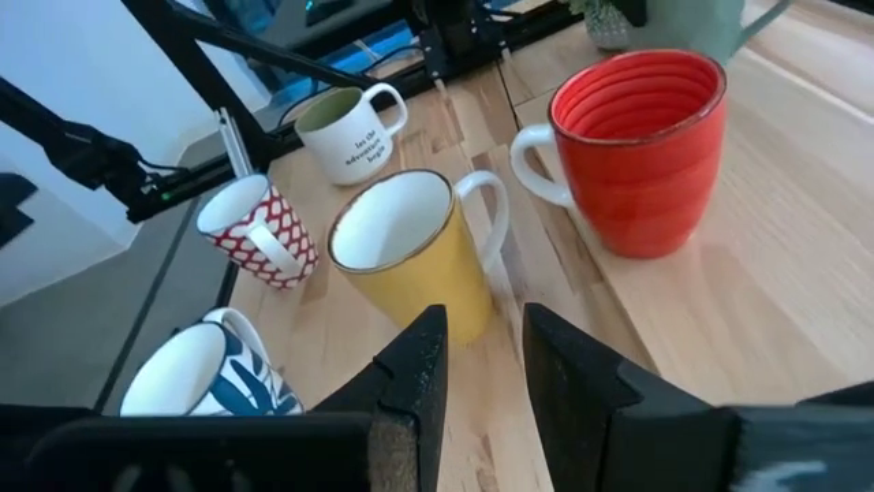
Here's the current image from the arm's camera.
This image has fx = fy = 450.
pos of the handle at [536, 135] relative to cam, x right, y forward, z up, in centimeters -> [5.5, 26.7, 6.7]
